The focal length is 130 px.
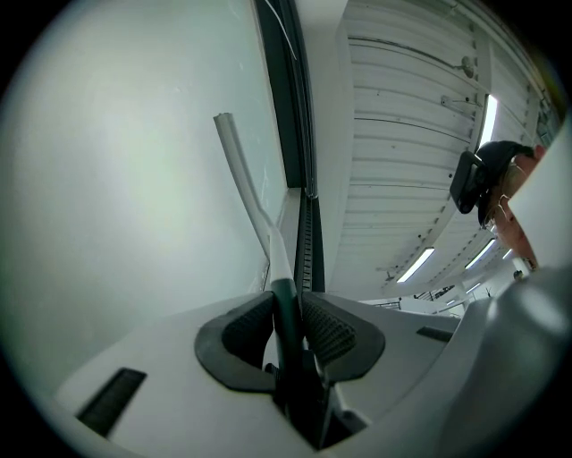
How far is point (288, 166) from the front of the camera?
1.410 feet

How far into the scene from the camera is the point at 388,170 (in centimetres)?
125.3

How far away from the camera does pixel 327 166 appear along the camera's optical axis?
113.0cm

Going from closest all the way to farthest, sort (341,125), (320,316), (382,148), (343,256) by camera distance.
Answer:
(320,316)
(341,125)
(382,148)
(343,256)

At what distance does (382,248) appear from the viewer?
2.124 meters

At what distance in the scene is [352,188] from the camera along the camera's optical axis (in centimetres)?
148.2

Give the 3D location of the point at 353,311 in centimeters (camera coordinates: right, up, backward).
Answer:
(3.6, -4.6, -6.1)

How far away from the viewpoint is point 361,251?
224.1 cm

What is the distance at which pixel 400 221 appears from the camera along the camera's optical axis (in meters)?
1.686

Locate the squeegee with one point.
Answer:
[266,235]

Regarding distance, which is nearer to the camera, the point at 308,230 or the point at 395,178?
the point at 308,230

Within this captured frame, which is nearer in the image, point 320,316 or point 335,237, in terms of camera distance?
point 320,316

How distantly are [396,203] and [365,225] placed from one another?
0.544 m

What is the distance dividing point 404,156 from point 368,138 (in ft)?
1.615

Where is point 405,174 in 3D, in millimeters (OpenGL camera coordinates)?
(1411, 628, -1235)

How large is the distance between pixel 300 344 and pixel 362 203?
1847 mm

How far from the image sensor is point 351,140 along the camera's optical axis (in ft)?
3.206

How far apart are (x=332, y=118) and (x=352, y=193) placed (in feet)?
3.022
